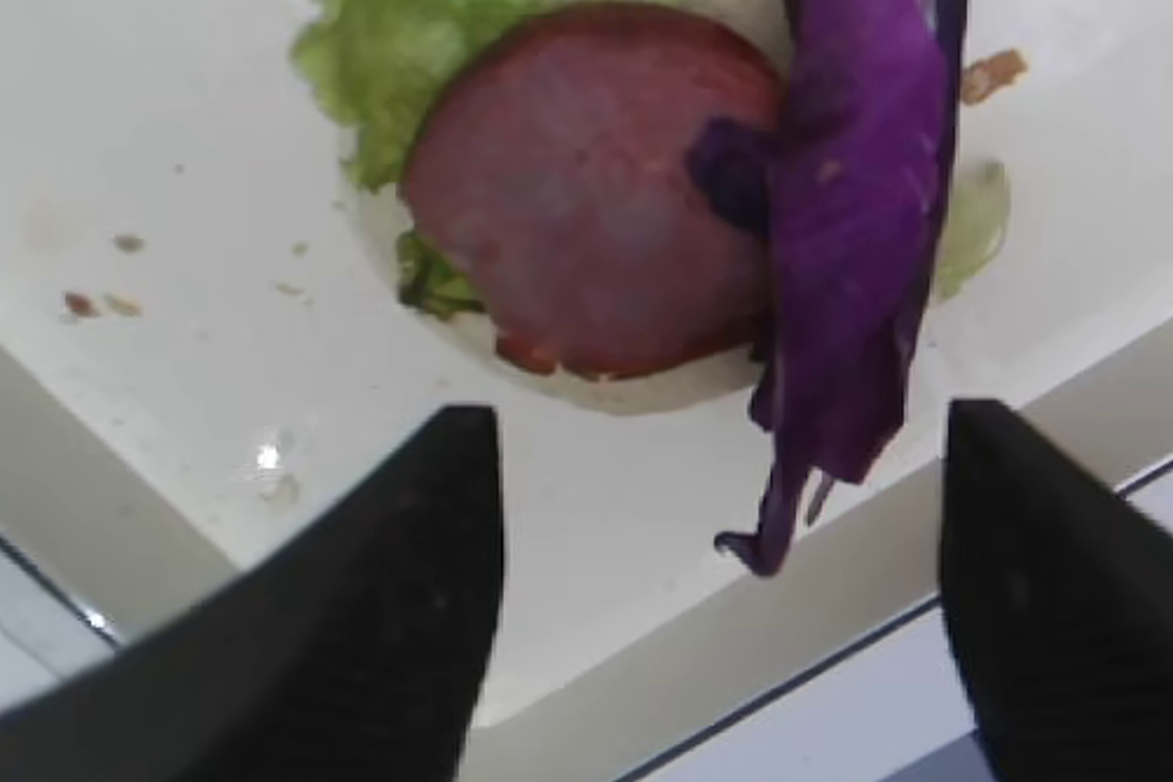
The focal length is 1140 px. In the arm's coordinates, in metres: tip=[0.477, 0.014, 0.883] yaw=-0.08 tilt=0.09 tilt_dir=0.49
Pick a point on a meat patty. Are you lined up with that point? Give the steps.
Meat patty: pixel (588, 181)
Spot straight below the gripper: (689, 289)
Gap right in the picture ≈ -0.014 m
Gap up in the picture ≈ 0.018 m
Picture right, in the arm's axes = (cos(yaw), sin(yaw)) = (cos(-0.08), sin(-0.08)) = (0.997, -0.080)
Picture up, in the arm's axes = (-sin(yaw), cos(yaw)) = (0.080, 0.997)
Move = gap right · picture right + gap up · picture up = -0.014 · (0.997, -0.080) + 0.018 · (0.080, 0.997) = (-0.013, 0.019) m
Goal = tip + move = (0.477, 0.014) + (-0.013, 0.019) = (0.464, 0.033) m
Length of the move = √((-0.013)² + 0.019²) = 0.023 m
Lined up (within 0.02 m)? 0.023 ≥ 0.02, so no
